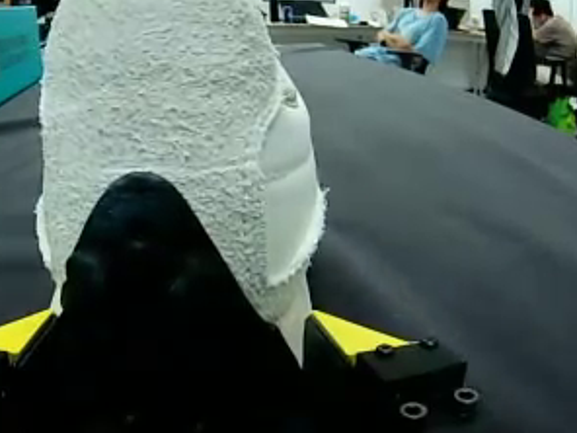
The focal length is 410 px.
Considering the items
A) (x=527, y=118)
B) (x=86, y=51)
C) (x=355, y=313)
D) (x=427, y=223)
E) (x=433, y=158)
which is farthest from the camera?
(x=527, y=118)

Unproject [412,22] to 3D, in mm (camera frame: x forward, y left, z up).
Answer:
(2297, -832, 1152)

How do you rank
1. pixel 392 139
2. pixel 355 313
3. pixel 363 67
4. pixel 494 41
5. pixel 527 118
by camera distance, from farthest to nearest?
pixel 494 41 > pixel 363 67 > pixel 527 118 > pixel 392 139 > pixel 355 313

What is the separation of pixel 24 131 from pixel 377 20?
3060mm

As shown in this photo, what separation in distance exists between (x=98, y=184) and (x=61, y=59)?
0.093ft

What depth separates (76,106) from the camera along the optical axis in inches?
2.92

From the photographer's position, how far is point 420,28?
220.2 cm

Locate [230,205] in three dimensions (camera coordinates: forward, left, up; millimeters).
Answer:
(80, 11, 2)

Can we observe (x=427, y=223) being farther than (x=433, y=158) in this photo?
No

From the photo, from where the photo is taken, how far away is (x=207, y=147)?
7.8cm

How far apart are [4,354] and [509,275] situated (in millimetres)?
192

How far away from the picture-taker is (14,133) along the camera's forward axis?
1.062 ft

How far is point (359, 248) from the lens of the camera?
7.51 inches

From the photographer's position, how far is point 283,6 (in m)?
2.710

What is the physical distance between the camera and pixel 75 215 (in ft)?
0.260

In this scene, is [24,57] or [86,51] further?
[24,57]

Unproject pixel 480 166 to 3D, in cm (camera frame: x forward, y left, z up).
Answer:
(29.0, -14.9, 3.2)

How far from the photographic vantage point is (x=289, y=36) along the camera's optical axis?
99.48 inches

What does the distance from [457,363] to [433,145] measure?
0.919 feet

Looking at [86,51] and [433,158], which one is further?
[433,158]

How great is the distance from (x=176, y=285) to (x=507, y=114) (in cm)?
49.3

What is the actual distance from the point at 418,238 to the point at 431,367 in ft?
0.433

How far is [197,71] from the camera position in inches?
2.90
